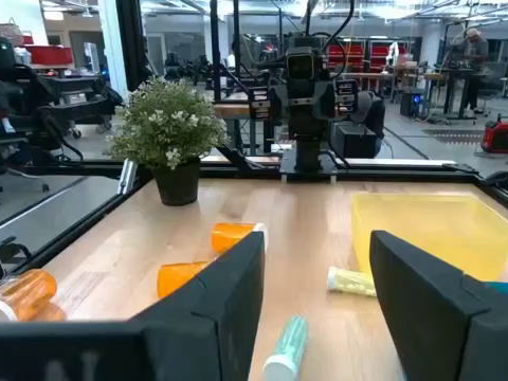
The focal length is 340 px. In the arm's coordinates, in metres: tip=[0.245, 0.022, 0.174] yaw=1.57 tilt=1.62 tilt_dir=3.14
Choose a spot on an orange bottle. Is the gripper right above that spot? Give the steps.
Orange bottle: pixel (18, 297)
Spot straight below the gripper: below the picture
Offset right in the picture: about -0.269 m
Offset up in the picture: about 0.176 m
Picture right, in the arm's axes = (cos(yaw), sin(yaw)) = (cos(1.57), sin(1.57)) = (0.001, 1.000)
Picture up, in the arm's axes = (-sin(yaw), cos(yaw)) = (-1.000, 0.001)
Move = offset right * picture right + offset up * picture up = -0.269 * (0.001, 1.000) + 0.176 * (-1.000, 0.001) = (-0.176, -0.269) m
Goal = tip + move = (0.245, 0.022) + (-0.176, -0.269) = (0.069, -0.247) m
Length of the move = sqrt((-0.176)^2 + (-0.269)^2) = 0.321 m
Lined up (within 0.02 m)? 0.321 >= 0.02, so no
